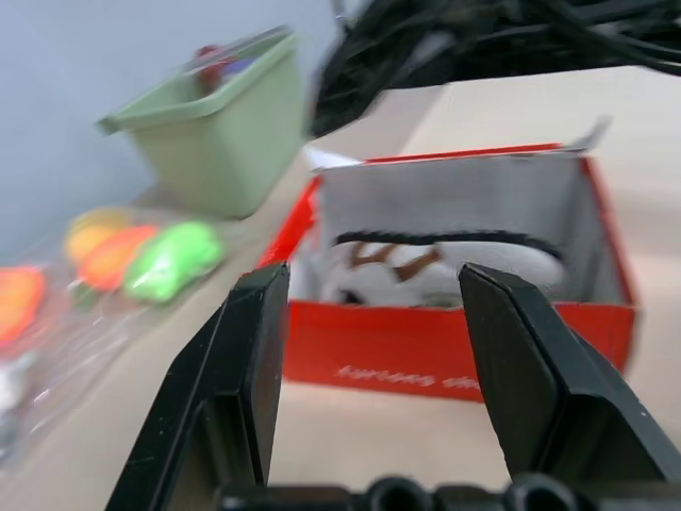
Camera distance of pixel (508, 169)? (in inches) 11.2 inches
How far apart are the shoes seen at (437, 267) and pixel (575, 220) in real space, point to point? (in inches) 3.8 inches
How far is pixel (488, 292) from me, looking through this camera? (in inches) 3.3 inches
what is distance of the shoes seen at (437, 267) to the camera
(in inches) 10.3 inches
